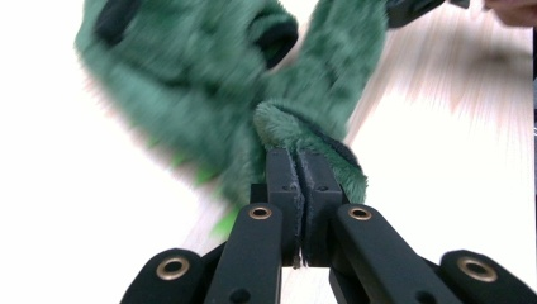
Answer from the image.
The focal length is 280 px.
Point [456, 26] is 0.0 cm above the table.
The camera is 16.1 cm above the table.
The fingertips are 6.0 cm off the table.
